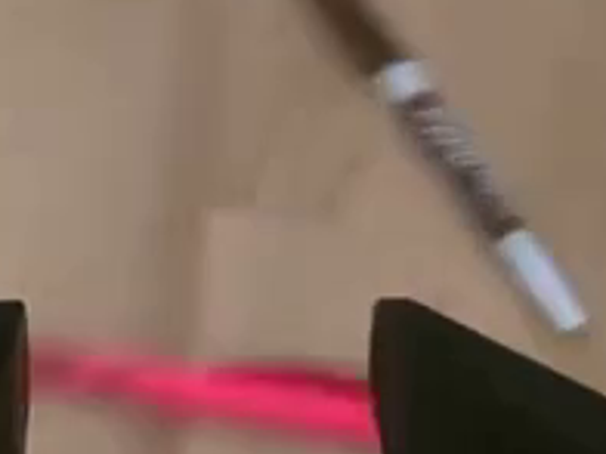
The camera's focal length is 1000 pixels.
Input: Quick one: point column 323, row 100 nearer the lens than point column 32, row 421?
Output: No.
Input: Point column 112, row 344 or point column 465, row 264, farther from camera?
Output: Point column 465, row 264.
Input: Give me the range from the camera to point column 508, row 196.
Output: Roughly 32.1 cm.
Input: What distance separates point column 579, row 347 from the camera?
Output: Roughly 30.7 cm.
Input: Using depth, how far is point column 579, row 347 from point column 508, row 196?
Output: Roughly 4.9 cm.
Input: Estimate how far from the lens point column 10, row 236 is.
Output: Roughly 26.9 cm.
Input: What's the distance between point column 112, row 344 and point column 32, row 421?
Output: Roughly 3.0 cm.
